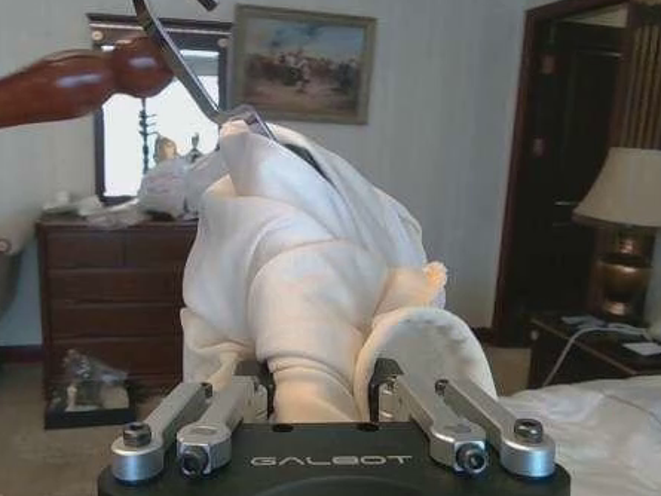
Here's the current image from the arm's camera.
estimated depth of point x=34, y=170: 285 centimetres
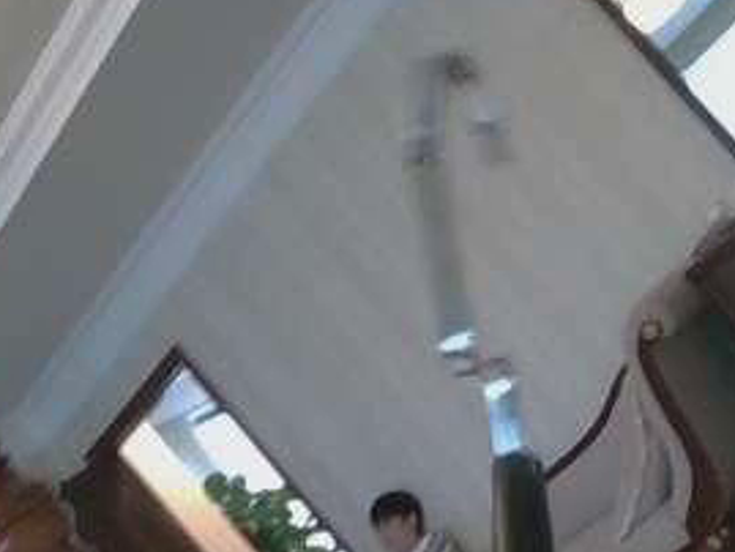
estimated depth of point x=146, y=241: 441 centimetres
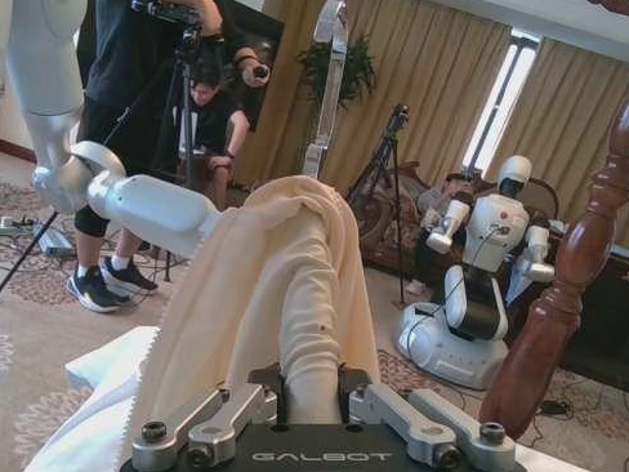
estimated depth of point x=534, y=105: 478 centimetres
